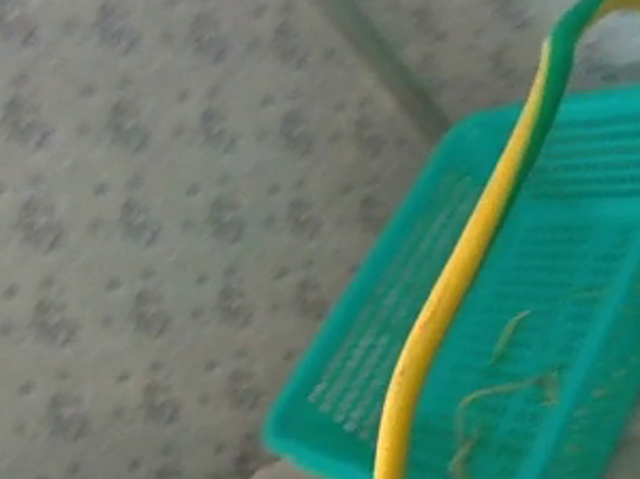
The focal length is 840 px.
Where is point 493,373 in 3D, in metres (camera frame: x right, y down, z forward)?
(0.140, 0.108, 0.666)

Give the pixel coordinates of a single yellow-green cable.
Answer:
(431, 315)

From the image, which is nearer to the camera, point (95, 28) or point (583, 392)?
point (583, 392)

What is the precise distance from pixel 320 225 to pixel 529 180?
233 millimetres

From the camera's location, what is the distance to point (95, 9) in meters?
0.744

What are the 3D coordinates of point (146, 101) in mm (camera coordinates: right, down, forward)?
(-156, -125, 774)

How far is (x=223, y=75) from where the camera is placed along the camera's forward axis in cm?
81.1

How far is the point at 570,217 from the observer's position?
0.727 meters

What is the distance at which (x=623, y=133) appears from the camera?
25.14 inches

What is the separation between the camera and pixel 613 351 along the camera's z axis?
0.513 metres

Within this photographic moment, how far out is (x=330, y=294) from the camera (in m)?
0.896

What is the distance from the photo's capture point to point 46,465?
0.759 meters

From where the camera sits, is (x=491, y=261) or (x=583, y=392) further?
(x=491, y=261)

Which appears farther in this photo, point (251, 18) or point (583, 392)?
point (251, 18)

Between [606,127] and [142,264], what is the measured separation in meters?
0.429

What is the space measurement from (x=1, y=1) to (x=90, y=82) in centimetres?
9.5

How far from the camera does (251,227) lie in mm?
841

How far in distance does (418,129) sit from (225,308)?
29.4 cm
